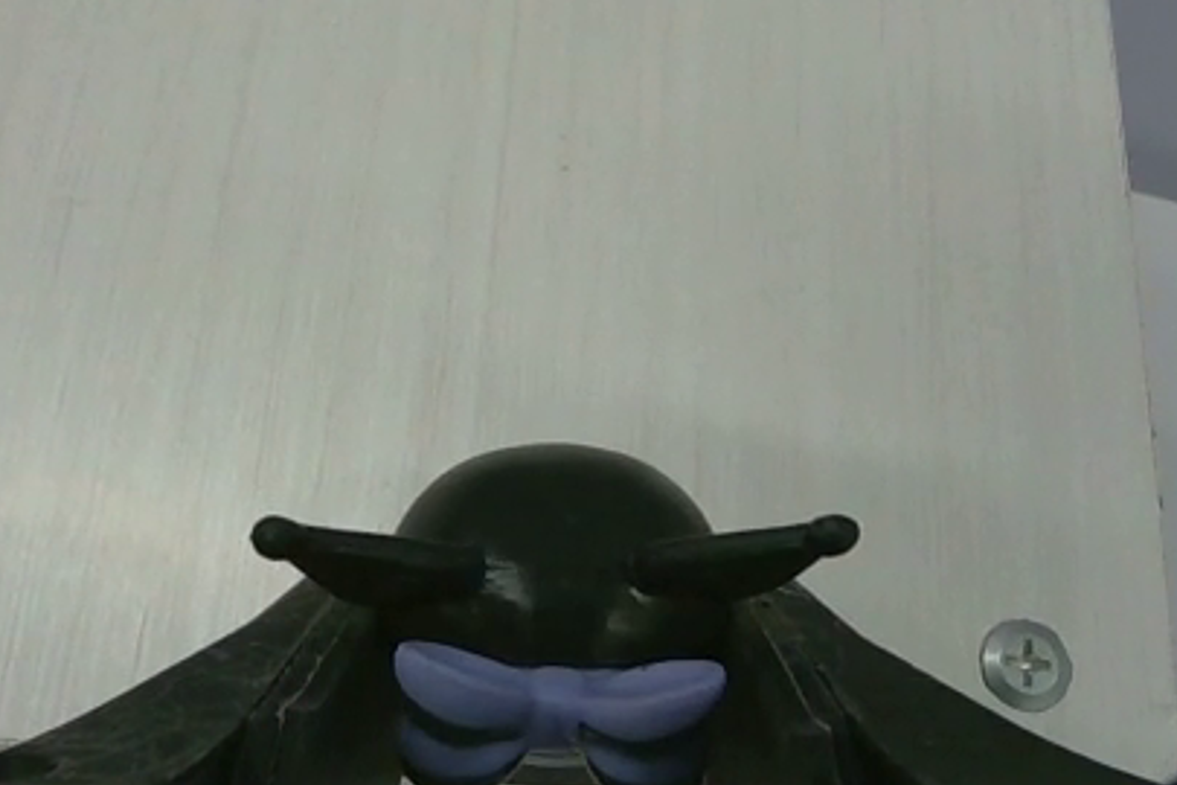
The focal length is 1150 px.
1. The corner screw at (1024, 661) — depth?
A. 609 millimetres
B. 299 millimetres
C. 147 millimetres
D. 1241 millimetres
C
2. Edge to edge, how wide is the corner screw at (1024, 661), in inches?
0.5 inches
